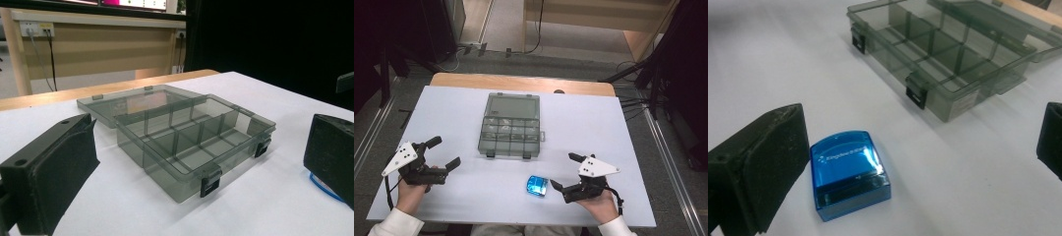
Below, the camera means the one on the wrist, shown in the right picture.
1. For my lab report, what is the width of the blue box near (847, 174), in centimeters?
4.8 centimeters
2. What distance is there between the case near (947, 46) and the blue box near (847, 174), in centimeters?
18.4 centimeters
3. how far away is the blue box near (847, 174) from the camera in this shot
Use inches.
6.4 inches
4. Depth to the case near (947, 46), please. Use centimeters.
26.8 centimeters
